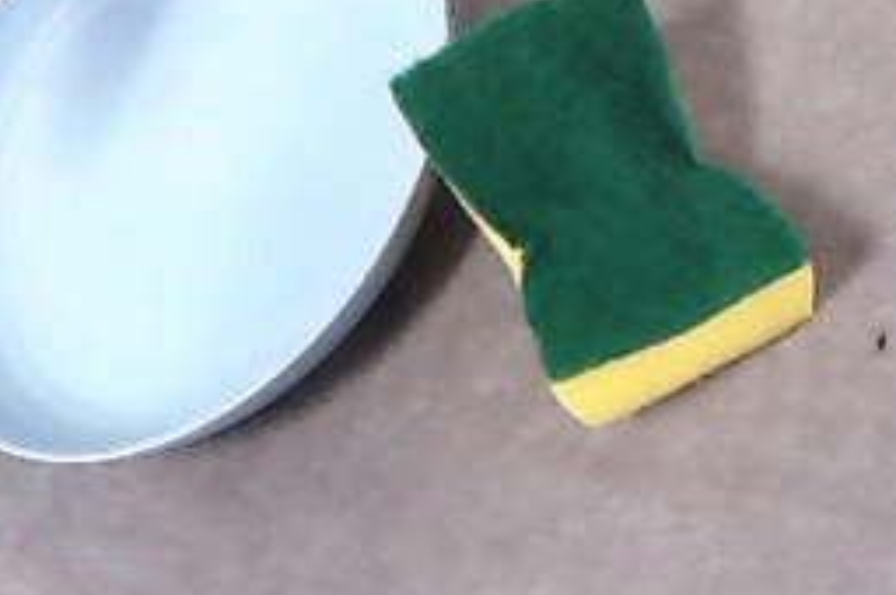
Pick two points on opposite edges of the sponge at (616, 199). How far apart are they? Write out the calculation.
Actual span ≈ 10.1 cm
Opposite edges: (515, 11), (709, 371)
Apparent span = √((709 − 515)² + (371 − 11)²) = 409 px
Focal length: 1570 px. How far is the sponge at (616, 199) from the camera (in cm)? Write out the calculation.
Distance = focal length × actual span / apparent span = 1570 × 10.1 / 409 = 38.8 cm
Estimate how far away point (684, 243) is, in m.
0.367
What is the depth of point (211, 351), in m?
0.450
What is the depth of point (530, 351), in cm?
41.4
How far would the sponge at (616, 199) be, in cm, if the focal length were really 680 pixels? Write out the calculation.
Distance = focal length × actual span / apparent span = 680 × 10.1 / 409 = 16.8 cm
